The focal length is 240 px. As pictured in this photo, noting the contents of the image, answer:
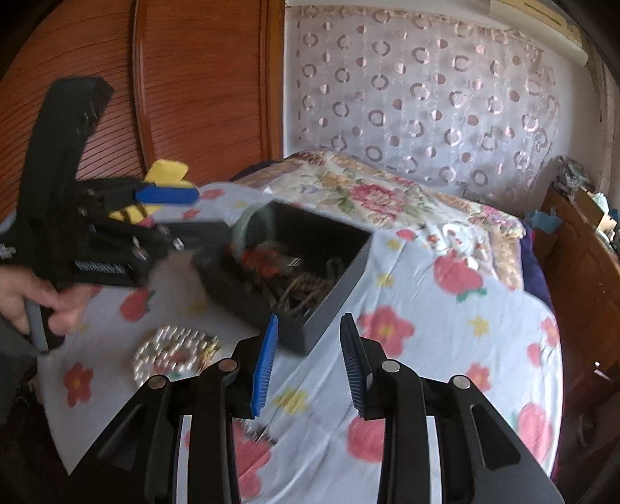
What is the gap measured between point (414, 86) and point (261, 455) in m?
2.09

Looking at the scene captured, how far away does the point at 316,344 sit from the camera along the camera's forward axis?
0.20 meters

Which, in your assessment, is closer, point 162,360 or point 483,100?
point 162,360

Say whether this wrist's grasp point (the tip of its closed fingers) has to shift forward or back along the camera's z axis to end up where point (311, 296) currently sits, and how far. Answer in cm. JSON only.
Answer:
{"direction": "forward", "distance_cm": 8.7}

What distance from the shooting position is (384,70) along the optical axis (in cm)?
136.0

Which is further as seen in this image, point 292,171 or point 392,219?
point 292,171

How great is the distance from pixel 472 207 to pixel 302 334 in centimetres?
124.6

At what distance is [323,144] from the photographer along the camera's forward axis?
2.03 meters

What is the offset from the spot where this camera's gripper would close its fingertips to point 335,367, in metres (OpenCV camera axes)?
(0.021, 0.051, 0.055)

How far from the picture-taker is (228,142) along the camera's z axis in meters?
1.02

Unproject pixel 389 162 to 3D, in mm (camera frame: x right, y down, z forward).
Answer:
(691, -850, 1841)

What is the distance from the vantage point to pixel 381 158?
1855 millimetres

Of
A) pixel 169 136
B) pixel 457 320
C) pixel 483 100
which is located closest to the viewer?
pixel 457 320

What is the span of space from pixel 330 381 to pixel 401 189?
3.777 ft

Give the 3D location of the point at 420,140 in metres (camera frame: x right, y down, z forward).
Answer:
(0.897, -0.971, 1.597)

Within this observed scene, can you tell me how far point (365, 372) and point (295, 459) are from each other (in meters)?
0.12

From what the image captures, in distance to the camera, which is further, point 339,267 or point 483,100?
point 483,100

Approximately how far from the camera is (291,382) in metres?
0.17

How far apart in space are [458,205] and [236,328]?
3.969ft

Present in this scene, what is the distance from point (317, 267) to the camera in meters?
0.27

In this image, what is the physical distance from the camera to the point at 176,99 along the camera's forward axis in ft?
2.17

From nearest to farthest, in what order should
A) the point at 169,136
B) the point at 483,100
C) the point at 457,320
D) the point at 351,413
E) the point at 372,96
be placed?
the point at 351,413, the point at 457,320, the point at 169,136, the point at 483,100, the point at 372,96

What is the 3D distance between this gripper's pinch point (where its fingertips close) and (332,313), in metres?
0.08

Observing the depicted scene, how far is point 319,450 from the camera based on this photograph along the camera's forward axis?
0.13m

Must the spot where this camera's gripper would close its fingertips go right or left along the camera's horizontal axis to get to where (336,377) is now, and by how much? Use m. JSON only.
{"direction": "right", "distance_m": 0.021}

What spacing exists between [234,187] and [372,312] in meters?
0.36

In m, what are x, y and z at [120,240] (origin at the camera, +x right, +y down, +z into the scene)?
(-0.097, -0.011, 0.094)
